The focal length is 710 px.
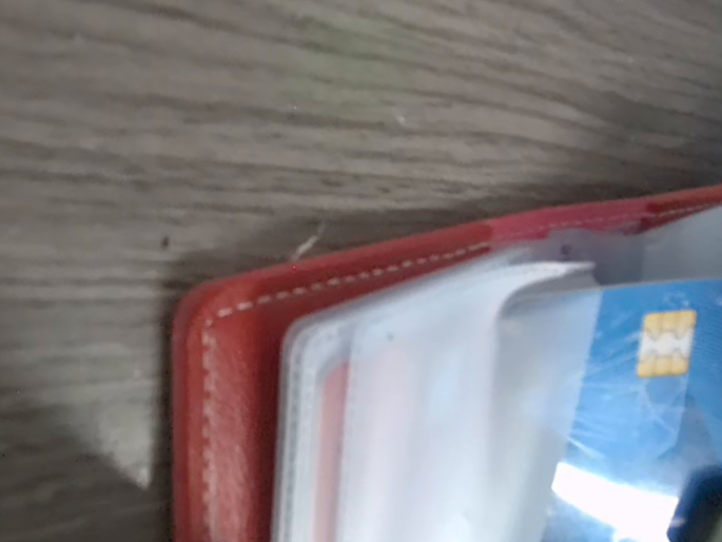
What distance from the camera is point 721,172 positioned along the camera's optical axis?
18.6 cm

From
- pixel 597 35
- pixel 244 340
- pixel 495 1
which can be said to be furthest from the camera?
pixel 597 35

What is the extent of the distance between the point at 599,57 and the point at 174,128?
0.275 ft

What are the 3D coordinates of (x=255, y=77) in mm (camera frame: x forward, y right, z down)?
(80, -13, -21)

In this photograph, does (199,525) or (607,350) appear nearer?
(199,525)

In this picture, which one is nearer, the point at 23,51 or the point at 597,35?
the point at 23,51

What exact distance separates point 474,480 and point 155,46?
0.267ft

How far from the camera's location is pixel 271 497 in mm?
95

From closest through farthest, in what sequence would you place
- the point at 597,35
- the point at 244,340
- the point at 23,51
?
the point at 23,51 < the point at 244,340 < the point at 597,35

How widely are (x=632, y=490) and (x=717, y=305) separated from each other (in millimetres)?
31

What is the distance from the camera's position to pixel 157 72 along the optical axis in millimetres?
71

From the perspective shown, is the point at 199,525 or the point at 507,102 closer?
the point at 199,525

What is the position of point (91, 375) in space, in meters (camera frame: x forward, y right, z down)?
(0.075, -0.030, 0.011)

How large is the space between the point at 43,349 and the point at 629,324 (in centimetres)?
8.9

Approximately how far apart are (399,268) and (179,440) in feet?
0.126

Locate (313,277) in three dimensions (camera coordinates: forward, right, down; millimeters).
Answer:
(92, -7, 1)

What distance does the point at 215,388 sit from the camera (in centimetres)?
8.4

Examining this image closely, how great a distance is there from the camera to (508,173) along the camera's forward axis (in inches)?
4.82

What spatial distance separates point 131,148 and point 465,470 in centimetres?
7.3

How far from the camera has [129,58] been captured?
0.224 ft

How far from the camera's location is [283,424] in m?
0.091

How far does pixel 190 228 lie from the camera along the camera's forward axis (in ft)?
0.261

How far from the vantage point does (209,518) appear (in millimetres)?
88
